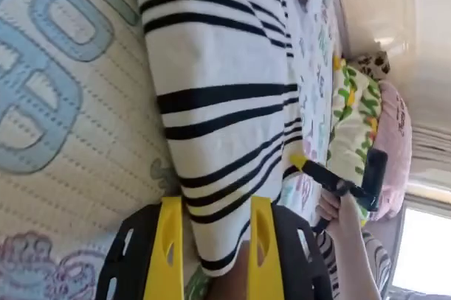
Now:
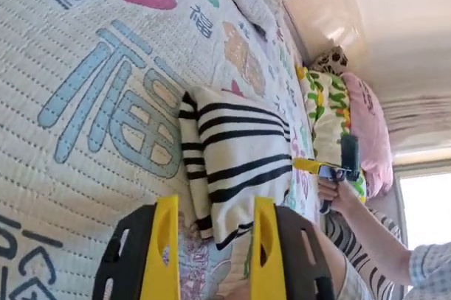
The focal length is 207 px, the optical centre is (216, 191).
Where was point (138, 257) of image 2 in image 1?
on the gripper
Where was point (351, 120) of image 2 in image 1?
[377, 132]
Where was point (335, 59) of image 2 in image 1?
[377, 63]
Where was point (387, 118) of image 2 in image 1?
[415, 143]
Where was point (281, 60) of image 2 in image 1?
[319, 40]
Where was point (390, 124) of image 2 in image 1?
[416, 150]
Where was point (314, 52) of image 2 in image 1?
[356, 49]
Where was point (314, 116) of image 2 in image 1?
[339, 116]
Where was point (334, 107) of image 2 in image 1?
[363, 113]
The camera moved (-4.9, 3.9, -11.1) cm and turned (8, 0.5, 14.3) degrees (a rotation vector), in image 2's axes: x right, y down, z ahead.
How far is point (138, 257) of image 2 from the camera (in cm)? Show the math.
In image 1: it moves with the camera, so can't triangulate
Depth by eye: about 7.9 cm
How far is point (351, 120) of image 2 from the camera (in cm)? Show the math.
In image 1: (377, 132)
Lens distortion: too large to triangulate
Depth by eye: about 104.2 cm
